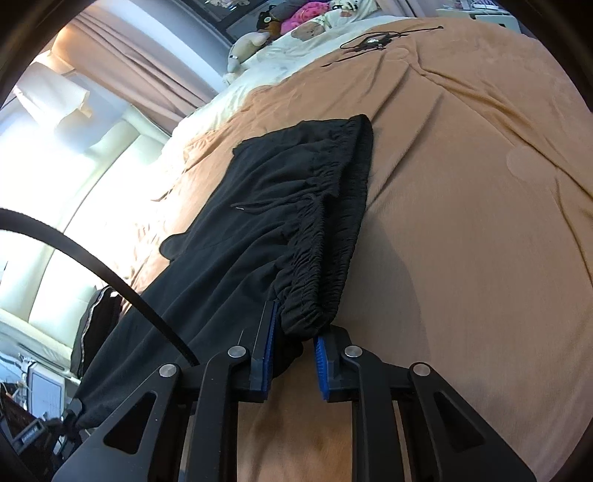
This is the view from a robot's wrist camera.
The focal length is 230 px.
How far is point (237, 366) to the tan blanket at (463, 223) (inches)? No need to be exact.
About 7 in.

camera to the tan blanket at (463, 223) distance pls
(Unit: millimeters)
About 153 mm.

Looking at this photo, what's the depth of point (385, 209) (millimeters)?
About 210 mm.

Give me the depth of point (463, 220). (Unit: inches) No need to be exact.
About 6 in.

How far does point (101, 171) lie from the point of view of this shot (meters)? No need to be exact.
About 1.05 m.

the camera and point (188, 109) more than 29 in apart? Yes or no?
Yes.

